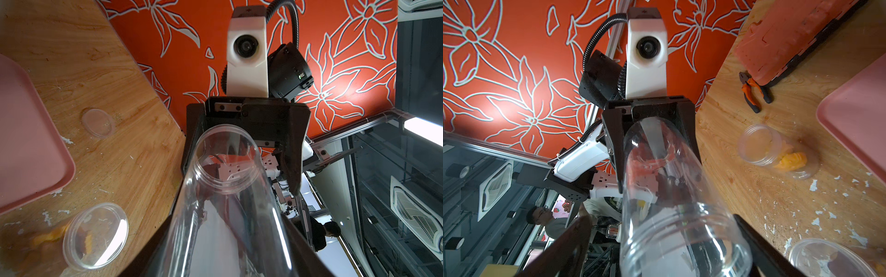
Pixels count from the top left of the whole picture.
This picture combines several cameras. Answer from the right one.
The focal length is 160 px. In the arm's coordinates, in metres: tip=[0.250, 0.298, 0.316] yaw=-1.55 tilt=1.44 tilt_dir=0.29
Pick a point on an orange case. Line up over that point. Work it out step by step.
Orange case: at (790, 36)
Going straight down, the gripper lands at: (827, 258)
Error right in the image ≈ 0.138 m, ignoring height (the point only appears left of the landing spot because of the viewpoint)
Error up in the image ≈ 0.342 m
Image right, in the arm's axes = (cos(yaw), sin(yaw)) = (cos(-1.55), sin(-1.55)) = (0.021, -1.000)
Image up, in the arm's axes = (-sin(yaw), cos(yaw)) = (1.000, 0.021)
Move = error right × image right + error up × image up = 0.138 × (0.021, -1.000) + 0.342 × (1.000, 0.021) = (0.345, -0.131) m
Target = tip + move = (0.250, 0.298) + (0.345, -0.131) = (0.595, 0.167) m
Distance to move = √(0.345² + (-0.131)²) = 0.369 m
Lined up before the move (within 0.02 m)? 0.369 ≥ 0.02, so no
